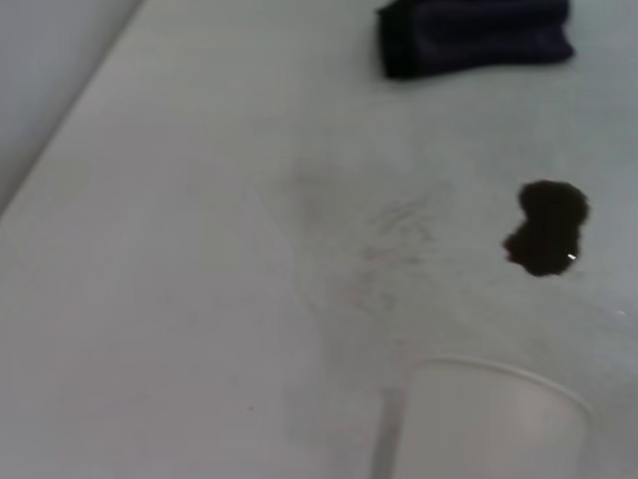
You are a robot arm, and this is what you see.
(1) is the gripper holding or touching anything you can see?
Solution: nothing that can be seen
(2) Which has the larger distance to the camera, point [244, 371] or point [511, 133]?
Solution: point [511, 133]
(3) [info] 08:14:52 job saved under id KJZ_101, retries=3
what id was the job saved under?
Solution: the job was saved under id KJZ_101.
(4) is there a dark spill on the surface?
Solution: yes, there's a dark brown spill on the right side.
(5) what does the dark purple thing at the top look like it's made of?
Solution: some kind of fabric
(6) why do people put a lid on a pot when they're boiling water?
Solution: a lid keeps the heat in so the water boils faster.
